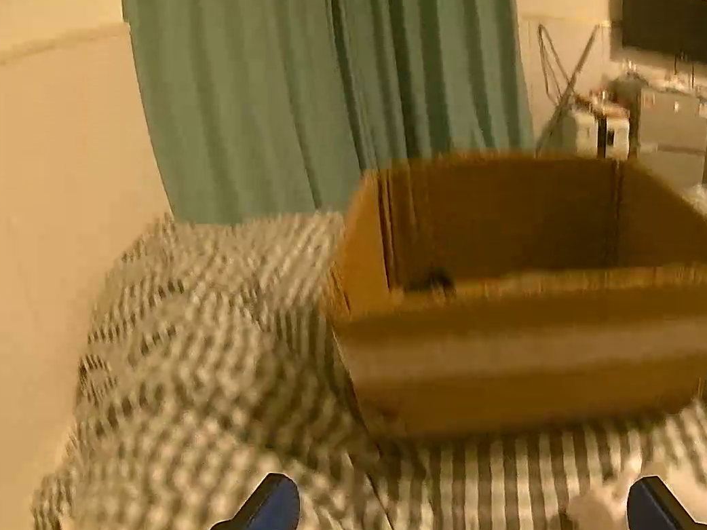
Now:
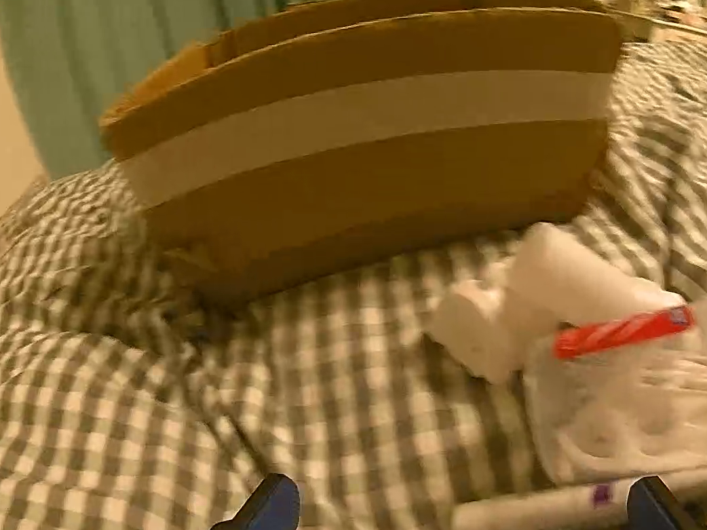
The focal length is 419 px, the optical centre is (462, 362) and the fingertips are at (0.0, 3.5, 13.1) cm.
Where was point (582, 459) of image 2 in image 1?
out of view
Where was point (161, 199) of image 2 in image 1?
[376, 383]
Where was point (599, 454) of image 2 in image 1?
out of view
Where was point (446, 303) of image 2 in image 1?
[587, 499]
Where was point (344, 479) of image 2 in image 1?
out of view
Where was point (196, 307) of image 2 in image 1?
[374, 447]
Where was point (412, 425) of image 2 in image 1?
out of view
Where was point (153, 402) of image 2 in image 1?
out of view
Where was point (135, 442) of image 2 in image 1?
out of view
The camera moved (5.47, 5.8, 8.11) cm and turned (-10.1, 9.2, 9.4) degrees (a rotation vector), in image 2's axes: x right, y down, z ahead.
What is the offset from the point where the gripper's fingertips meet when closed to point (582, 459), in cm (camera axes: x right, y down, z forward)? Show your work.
Same point in image 1: out of view, so can't triangulate
Depth: about 14.0 cm
Right of the camera: about 4.2 cm
Down from the camera: about 3.4 cm
Offset = (right, down, depth) - fingertips = (4.2, 3.4, 14.0) - (0.0, 3.5, 13.1) = (4.2, -0.1, 0.9) cm
Would the fingertips close on that exact spot? maybe
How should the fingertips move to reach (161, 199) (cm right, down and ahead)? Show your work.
Same point in image 1: (376, 383)
Lens distortion: too large to triangulate
Depth: about 15.0 cm
Right of the camera: about -14.4 cm
Down from the camera: about -7.7 cm
Offset = (right, down, depth) - fingertips = (-14.4, -7.7, 15.0) - (0.0, 3.5, 13.1) = (-14.4, -11.2, 1.9) cm
Would the fingertips close on that exact spot? no
